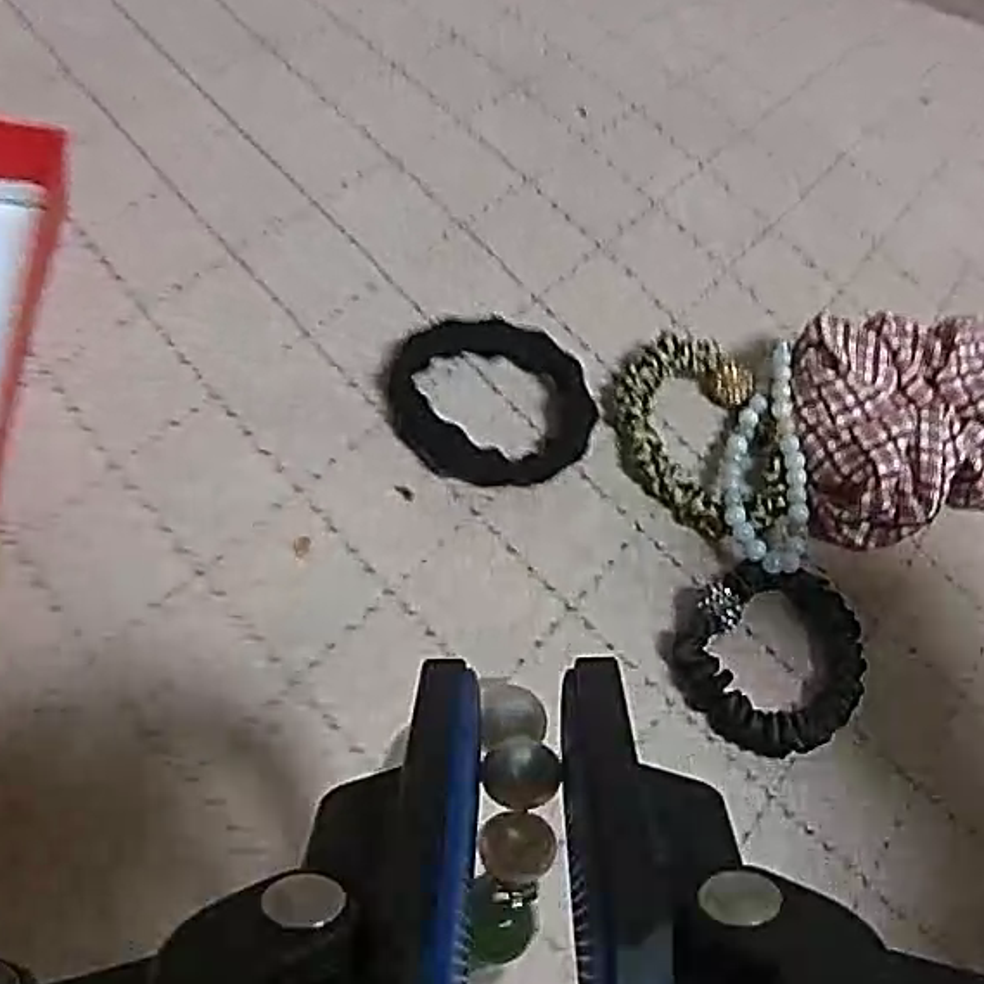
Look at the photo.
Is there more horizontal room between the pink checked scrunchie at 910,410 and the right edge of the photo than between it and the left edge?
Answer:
no
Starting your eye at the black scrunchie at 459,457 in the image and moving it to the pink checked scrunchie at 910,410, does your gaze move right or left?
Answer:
right
